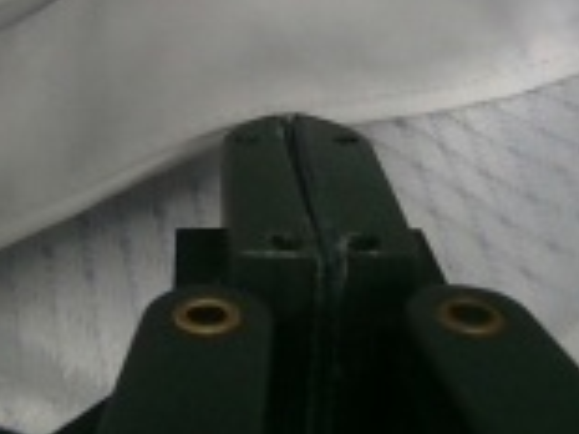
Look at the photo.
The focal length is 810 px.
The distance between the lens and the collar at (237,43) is 4.7 in.
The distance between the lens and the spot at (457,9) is 5.0 in.
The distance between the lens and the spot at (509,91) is 4.8 in.
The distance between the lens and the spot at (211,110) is 4.5 in.
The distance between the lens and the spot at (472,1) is 5.0 in.
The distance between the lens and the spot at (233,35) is 4.7 in.
